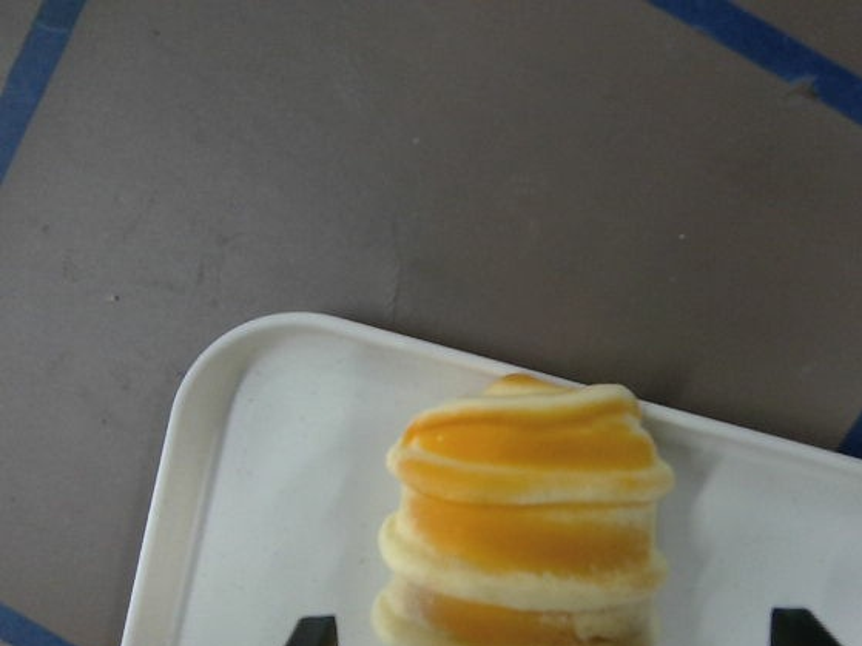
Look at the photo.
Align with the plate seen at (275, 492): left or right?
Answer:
Left
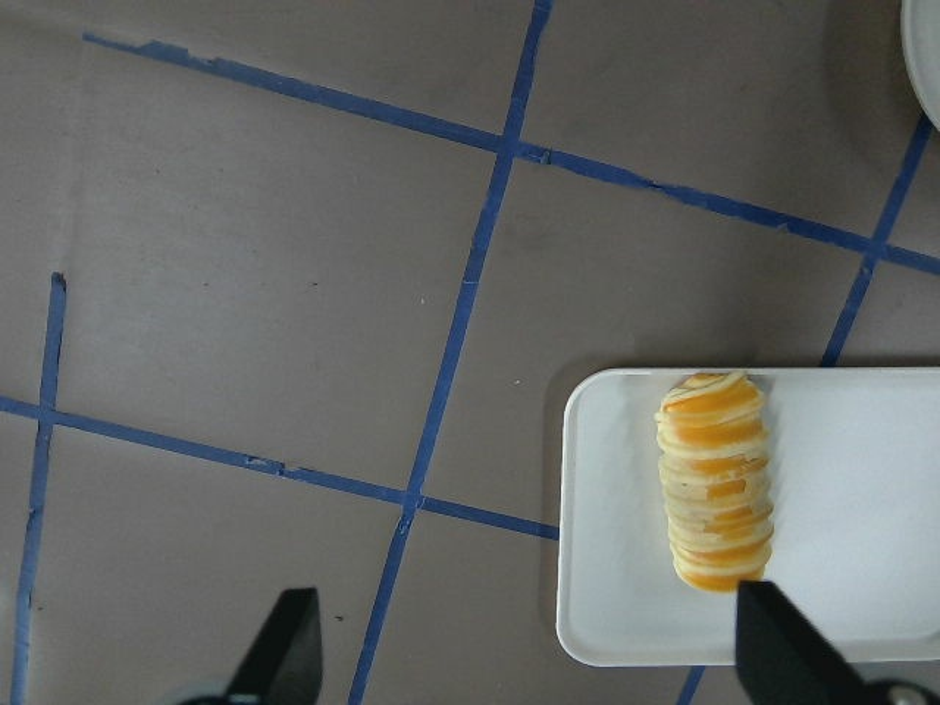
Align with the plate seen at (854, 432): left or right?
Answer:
Right
